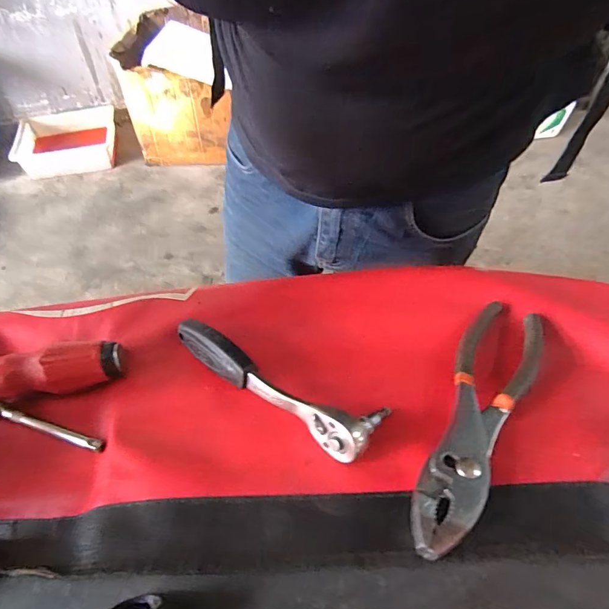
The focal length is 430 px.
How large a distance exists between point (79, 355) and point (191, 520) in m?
0.14

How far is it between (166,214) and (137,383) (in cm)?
158.8

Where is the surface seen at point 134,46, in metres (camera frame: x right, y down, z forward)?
(-0.703, -1.056, 1.766)

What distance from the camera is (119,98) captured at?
6.878 ft

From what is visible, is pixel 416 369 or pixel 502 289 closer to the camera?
pixel 416 369

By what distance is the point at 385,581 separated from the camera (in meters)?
0.20

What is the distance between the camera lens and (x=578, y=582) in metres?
0.20

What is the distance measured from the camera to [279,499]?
22.8cm

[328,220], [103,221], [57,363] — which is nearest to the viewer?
[57,363]

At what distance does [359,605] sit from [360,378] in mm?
142

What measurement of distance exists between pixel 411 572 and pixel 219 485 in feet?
0.35

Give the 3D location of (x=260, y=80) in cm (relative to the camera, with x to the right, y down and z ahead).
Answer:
(-3.7, -18.3, 36.0)

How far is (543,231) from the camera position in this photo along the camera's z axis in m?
1.69

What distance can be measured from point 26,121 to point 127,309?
2.25m

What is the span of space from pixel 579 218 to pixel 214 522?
1912mm

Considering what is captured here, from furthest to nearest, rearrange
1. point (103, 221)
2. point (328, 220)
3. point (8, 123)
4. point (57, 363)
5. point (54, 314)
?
point (8, 123) → point (103, 221) → point (328, 220) → point (54, 314) → point (57, 363)

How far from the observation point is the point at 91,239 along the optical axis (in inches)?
66.12

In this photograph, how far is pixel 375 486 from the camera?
23.7 centimetres

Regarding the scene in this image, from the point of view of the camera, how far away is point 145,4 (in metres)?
1.84

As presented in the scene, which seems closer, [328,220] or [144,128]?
[328,220]

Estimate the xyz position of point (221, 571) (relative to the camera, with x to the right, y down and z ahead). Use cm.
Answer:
(-4.0, 12.9, 19.6)

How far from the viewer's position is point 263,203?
55.0 cm

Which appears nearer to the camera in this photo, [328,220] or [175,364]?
[175,364]
